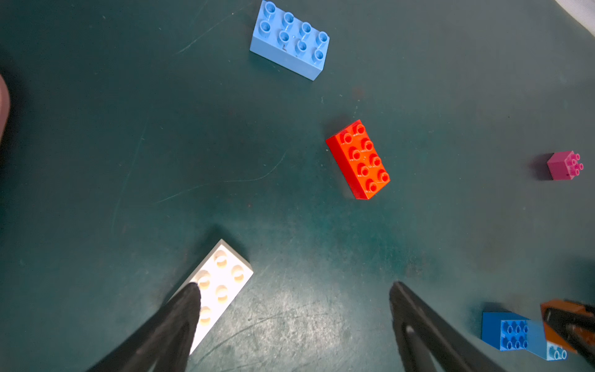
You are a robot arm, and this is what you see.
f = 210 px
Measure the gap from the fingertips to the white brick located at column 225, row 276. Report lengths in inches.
About 2.7 inches.
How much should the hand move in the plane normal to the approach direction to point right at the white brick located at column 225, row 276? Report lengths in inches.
1.9 inches left and 1.2 inches down.
